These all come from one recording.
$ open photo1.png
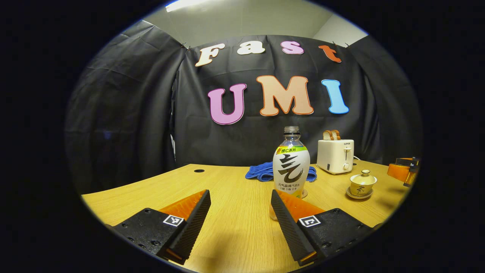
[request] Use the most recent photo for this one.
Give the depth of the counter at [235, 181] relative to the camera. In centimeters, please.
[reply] 44.5 centimetres
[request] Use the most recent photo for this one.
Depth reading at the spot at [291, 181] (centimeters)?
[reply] 16.2 centimetres
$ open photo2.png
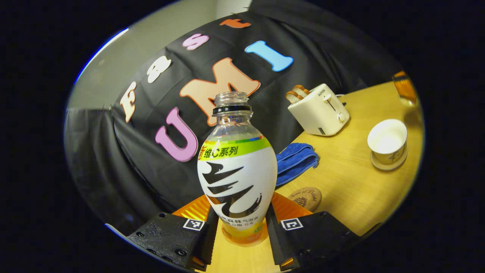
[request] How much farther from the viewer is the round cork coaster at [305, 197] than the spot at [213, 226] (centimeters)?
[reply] 11.0 centimetres
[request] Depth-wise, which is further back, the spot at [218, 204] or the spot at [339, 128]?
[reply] the spot at [339, 128]
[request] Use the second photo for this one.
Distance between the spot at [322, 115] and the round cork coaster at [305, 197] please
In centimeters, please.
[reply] 25.8 centimetres
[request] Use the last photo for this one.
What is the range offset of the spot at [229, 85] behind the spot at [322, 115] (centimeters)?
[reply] 26.0 centimetres
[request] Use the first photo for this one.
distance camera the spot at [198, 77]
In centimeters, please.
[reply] 79.6 centimetres
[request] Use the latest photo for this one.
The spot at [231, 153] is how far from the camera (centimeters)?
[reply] 7.2 centimetres
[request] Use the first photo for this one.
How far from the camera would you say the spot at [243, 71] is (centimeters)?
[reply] 73.2 centimetres
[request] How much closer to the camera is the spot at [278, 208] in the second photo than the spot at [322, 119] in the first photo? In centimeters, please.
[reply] 54.8 centimetres
